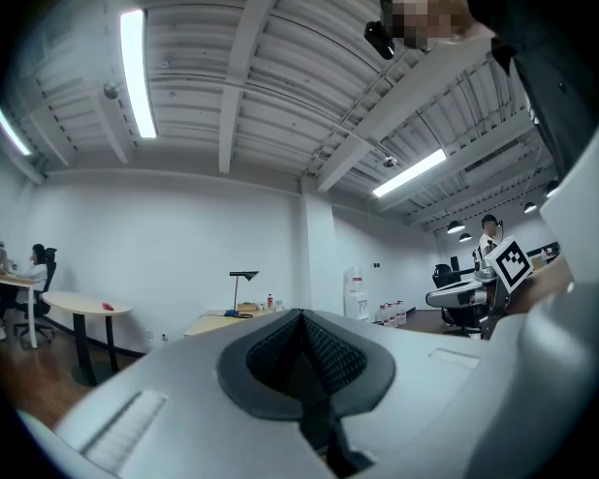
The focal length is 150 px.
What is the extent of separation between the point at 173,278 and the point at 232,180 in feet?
5.34

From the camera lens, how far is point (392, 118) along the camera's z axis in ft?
3.82

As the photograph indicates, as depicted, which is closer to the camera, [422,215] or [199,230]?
[199,230]

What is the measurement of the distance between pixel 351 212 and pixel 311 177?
120.3cm

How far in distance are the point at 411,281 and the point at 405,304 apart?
2.556ft

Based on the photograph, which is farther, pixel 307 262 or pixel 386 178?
pixel 386 178

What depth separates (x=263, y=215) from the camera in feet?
7.32

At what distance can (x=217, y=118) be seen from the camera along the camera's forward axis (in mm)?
1398

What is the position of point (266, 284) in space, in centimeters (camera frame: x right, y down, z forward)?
(-47.4, 63.5, 199.0)

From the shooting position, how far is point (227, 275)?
1792mm

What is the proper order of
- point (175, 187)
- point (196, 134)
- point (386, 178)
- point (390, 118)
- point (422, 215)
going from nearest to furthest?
point (390, 118), point (196, 134), point (175, 187), point (386, 178), point (422, 215)

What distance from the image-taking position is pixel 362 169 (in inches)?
97.81

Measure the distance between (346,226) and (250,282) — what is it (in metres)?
2.12

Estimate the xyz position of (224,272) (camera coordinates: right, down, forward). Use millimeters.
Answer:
(-997, 442, 1786)

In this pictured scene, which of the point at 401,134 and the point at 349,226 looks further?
the point at 349,226

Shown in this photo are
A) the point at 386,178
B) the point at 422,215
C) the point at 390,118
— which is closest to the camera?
the point at 390,118

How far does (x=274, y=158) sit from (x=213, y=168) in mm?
994

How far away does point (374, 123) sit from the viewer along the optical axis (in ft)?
4.42

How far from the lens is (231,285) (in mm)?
1779

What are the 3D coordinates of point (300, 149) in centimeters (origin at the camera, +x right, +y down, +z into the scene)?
(2.4, -141.8, 206.2)

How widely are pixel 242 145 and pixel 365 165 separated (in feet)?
7.02

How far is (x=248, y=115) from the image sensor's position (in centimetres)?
145.0

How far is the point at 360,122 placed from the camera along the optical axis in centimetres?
155.9
